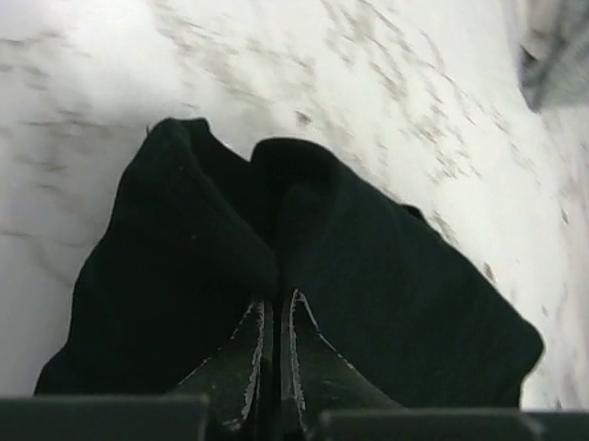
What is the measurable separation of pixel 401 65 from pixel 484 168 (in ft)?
0.327

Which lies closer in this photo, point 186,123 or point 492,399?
point 186,123

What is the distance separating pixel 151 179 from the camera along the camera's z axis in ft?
0.510

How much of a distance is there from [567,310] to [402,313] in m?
0.243

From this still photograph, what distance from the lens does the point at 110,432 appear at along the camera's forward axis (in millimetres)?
32

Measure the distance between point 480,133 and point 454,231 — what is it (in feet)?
0.224

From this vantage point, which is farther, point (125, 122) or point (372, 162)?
point (372, 162)

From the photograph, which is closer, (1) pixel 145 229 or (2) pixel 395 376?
(1) pixel 145 229

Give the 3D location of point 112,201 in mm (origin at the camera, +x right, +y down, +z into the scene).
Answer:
(-59, -6, 168)

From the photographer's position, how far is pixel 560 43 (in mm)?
343

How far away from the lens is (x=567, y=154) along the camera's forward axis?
1.377 feet

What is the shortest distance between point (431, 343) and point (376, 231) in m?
0.085

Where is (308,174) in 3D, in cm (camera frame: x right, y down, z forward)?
(0.5, -1.6, 18.4)

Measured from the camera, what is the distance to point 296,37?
0.731 feet

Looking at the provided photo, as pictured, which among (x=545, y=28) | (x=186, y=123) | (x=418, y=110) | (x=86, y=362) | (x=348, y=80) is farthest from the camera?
(x=545, y=28)

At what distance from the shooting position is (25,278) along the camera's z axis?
0.150m

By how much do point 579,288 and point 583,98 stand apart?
16.8cm

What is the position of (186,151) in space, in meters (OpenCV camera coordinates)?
(-0.032, -0.021, 0.156)

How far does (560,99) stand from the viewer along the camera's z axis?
363 millimetres

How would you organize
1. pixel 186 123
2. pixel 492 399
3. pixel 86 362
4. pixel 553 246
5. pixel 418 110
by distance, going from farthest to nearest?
pixel 553 246, pixel 492 399, pixel 418 110, pixel 186 123, pixel 86 362

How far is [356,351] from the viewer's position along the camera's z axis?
233mm

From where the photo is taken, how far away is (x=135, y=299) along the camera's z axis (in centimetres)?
15.6

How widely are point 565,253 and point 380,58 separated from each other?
0.261 metres
